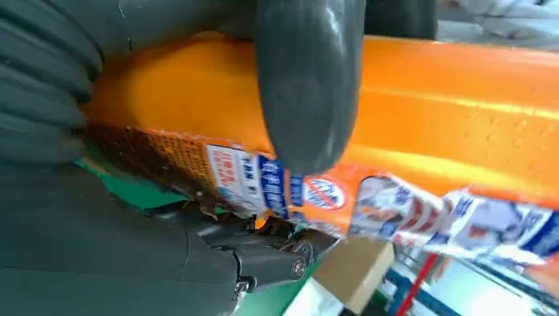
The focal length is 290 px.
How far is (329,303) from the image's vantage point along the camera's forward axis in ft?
2.85
